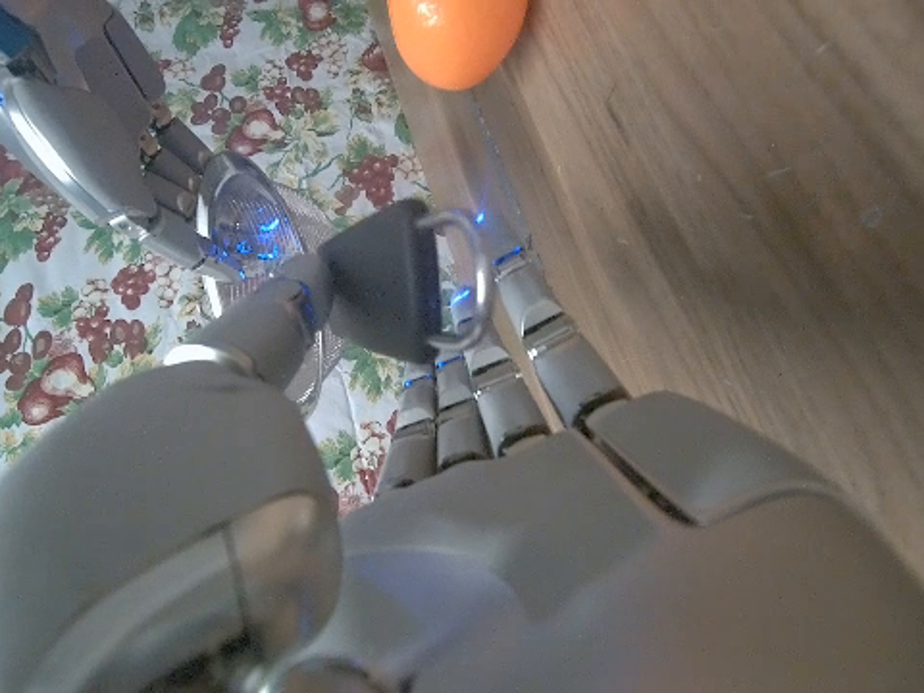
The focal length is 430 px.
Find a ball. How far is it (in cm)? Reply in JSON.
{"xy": [455, 35], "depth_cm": 20.8}
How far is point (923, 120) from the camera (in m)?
0.091
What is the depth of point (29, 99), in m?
0.188
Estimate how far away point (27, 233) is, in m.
0.604
